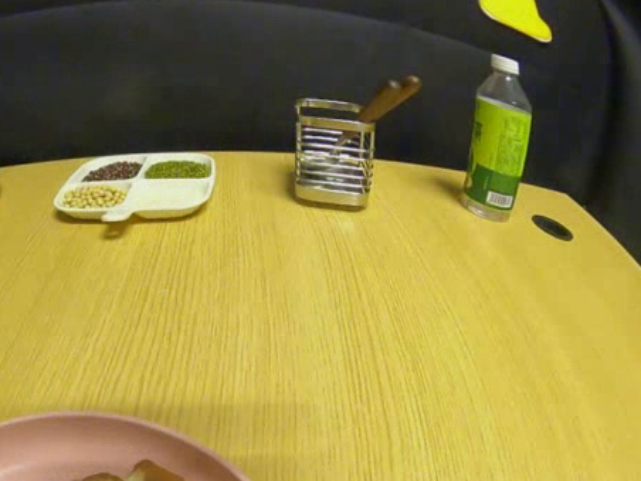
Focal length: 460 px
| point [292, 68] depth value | 23.3 inches |
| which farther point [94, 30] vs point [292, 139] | Point [292, 139] |
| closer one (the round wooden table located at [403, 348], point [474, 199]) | The round wooden table located at [403, 348] |
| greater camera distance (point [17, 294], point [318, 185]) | Point [318, 185] |
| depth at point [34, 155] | 22.5 inches |
